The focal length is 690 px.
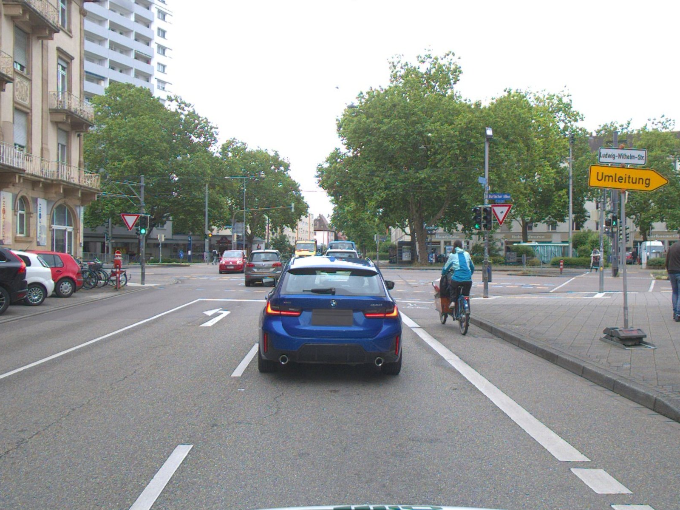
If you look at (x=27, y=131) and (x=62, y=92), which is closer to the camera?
(x=27, y=131)

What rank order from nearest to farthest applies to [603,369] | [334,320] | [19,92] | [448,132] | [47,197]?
[334,320] < [603,369] < [19,92] < [47,197] < [448,132]

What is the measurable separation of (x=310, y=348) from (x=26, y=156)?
97.3ft

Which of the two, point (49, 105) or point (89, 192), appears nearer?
point (49, 105)

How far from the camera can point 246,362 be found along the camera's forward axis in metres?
9.43

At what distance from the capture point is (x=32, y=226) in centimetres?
3312

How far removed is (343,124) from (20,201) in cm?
4252

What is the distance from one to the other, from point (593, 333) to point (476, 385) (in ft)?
16.0

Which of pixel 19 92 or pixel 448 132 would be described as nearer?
pixel 19 92

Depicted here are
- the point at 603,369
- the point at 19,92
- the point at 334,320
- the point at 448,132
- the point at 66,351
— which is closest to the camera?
the point at 334,320

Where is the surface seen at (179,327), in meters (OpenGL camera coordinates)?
(-3.34, -1.44, -14.31)

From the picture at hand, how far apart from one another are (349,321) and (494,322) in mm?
7436

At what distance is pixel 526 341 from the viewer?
1181cm

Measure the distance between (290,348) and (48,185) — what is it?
99.9 ft

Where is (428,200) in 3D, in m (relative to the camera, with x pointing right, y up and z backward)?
(9.99, 5.85, -77.52)

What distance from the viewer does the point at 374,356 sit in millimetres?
7813

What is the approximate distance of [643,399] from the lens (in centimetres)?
738

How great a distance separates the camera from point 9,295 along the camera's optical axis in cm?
1719

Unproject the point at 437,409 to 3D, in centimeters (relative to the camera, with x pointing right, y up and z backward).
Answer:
(98, -148, -692)

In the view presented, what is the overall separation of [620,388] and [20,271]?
14.6 metres

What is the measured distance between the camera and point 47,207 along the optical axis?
34.8m

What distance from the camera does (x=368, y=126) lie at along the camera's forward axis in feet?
215

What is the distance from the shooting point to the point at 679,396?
699cm
